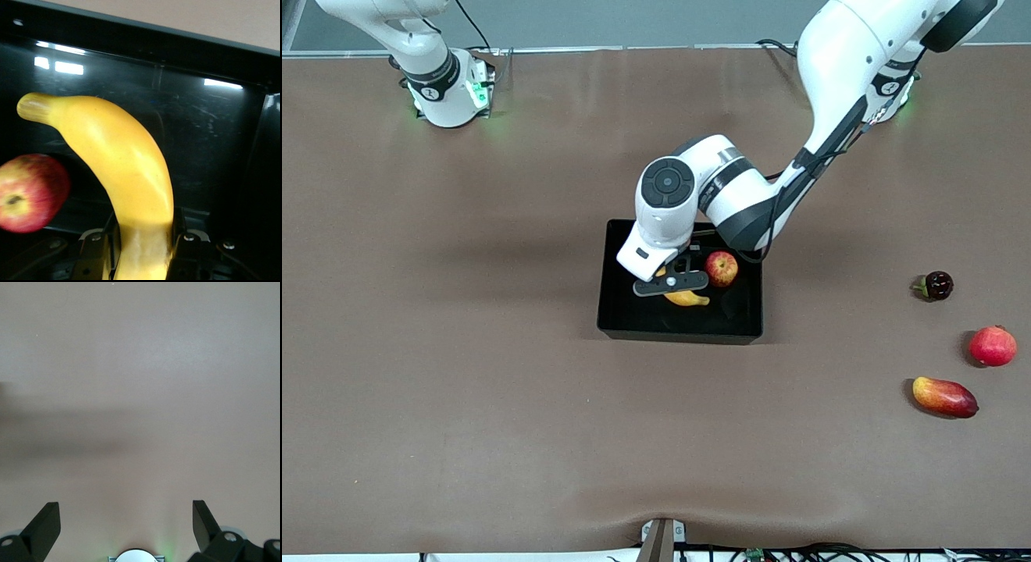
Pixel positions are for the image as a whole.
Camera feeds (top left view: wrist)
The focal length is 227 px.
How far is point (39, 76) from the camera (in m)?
0.241
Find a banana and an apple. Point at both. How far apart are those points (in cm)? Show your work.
Banana: at (119, 169), depth ≈ 12.5 cm
Apple: at (23, 193), depth ≈ 20.0 cm
Difference across the image ≈ 10.4 cm
Depth difference = 20.0 - 12.5 = 7.5 cm
Distance = sqrt(difference across the image^2 + depth difference^2) = sqrt(10.4^2 + 7.5^2) = 12.8 cm
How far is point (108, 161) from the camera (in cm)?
12.4
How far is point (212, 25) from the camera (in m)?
0.233
